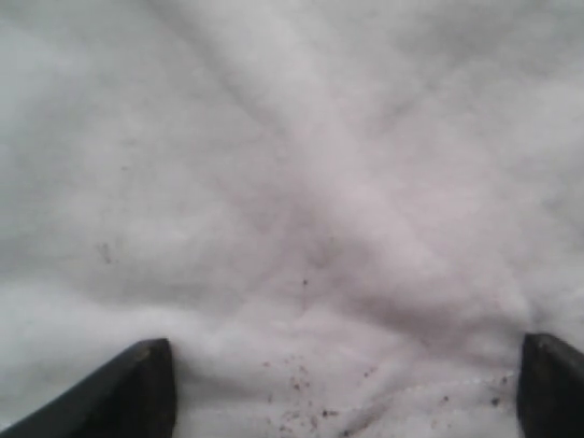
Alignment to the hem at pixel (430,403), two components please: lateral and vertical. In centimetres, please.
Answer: 1.9 centimeters to the right, then 0.7 centimeters down
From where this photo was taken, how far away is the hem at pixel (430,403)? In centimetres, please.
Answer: ~12.1 centimeters
